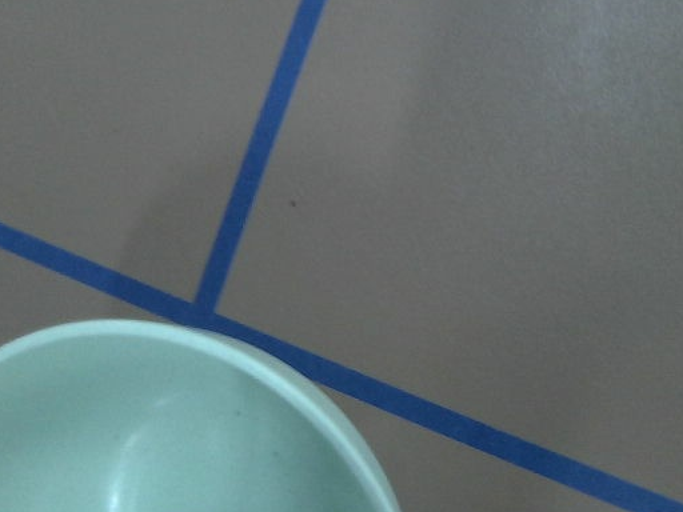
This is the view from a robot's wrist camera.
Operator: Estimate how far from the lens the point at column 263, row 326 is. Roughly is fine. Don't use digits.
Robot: two hundred forty-eight millimetres
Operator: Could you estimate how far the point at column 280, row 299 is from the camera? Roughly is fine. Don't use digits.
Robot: two hundred forty-seven millimetres
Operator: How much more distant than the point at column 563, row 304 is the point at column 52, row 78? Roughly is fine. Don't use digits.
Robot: forty millimetres
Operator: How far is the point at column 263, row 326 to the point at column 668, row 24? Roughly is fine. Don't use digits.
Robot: one hundred ninety-one millimetres
